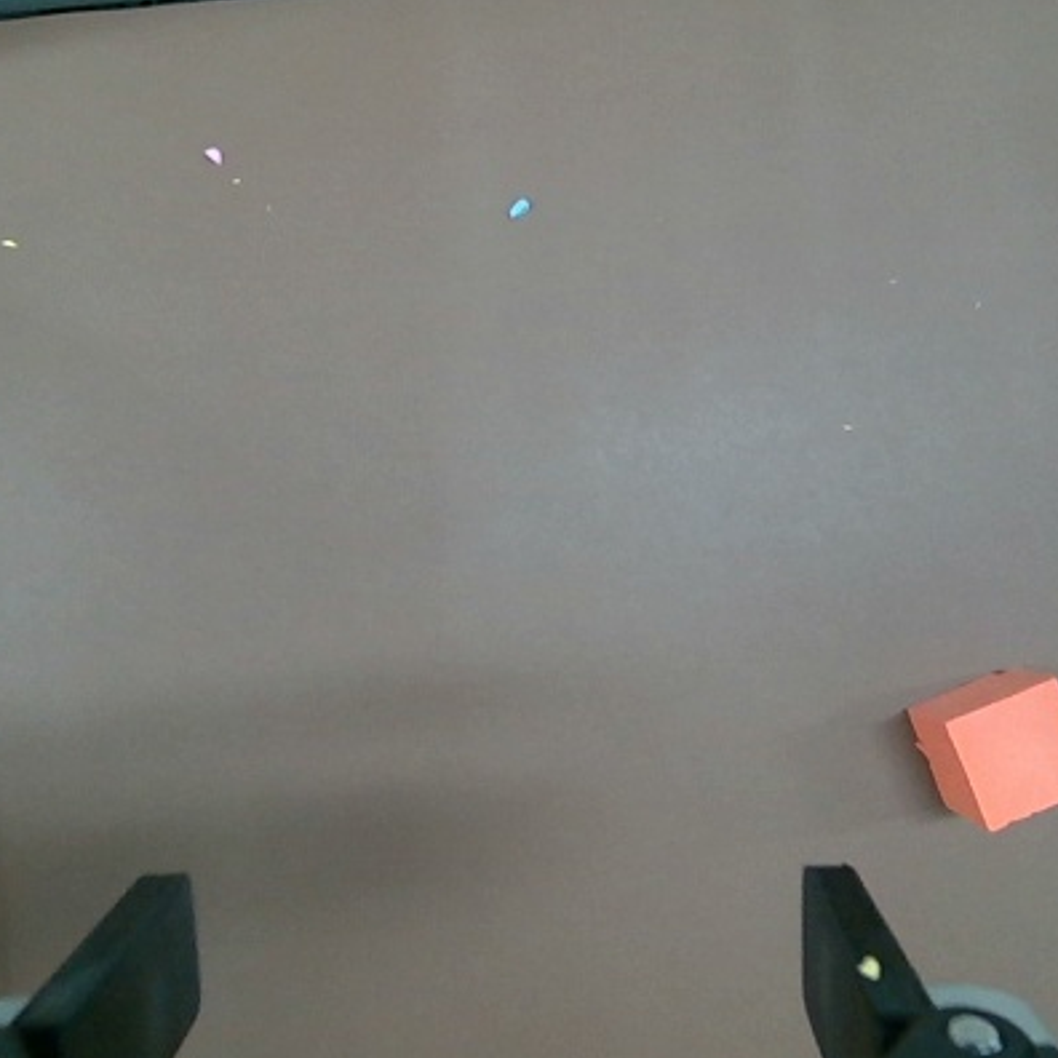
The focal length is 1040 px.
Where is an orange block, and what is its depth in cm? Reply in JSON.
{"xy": [1000, 741], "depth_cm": 51.1}
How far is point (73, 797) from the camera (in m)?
0.57
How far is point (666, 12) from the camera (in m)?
0.59
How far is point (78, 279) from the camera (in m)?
0.58
